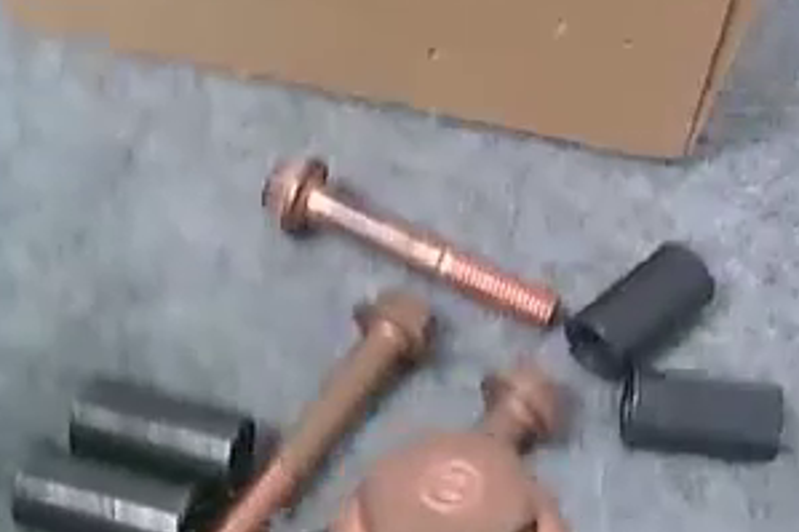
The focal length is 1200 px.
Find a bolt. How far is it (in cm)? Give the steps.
Pixel: (300, 201)
Opposite edges: (270, 179), (552, 320)
Size in the image = √((552 - 270)² + (320 - 179)²) = 315 px
Physical size ≈ 7.4 cm
Distance from the camera = focal length × physical size / size in the image = 1200 × 7.4 / 315 = 28.2 cm
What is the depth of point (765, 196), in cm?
31.7
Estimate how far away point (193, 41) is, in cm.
31.2
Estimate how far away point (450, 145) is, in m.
0.315
